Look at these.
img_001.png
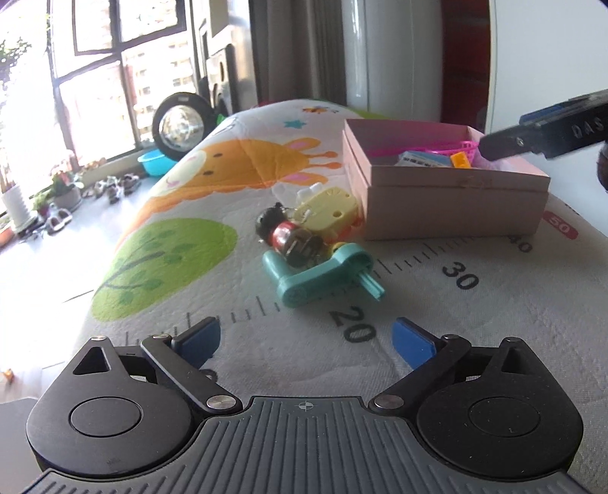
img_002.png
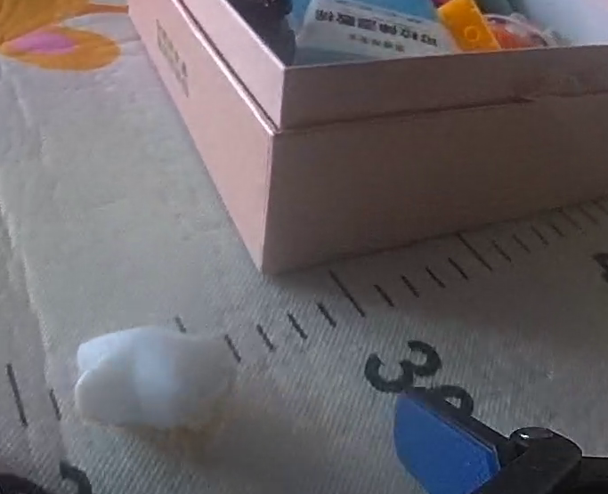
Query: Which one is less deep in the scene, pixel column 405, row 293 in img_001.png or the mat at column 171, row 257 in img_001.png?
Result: pixel column 405, row 293 in img_001.png
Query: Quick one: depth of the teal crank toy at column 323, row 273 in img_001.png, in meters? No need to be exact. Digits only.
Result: 0.18
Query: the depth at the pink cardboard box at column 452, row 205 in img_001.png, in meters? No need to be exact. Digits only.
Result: 0.22
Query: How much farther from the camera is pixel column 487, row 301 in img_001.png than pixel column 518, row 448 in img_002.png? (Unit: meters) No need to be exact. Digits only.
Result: 0.07
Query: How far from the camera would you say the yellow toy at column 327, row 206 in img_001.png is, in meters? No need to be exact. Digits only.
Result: 0.24
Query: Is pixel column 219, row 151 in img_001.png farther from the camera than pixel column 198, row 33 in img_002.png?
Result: yes
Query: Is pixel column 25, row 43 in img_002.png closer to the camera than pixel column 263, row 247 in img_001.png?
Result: no
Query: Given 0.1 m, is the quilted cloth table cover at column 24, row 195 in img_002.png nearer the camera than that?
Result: no
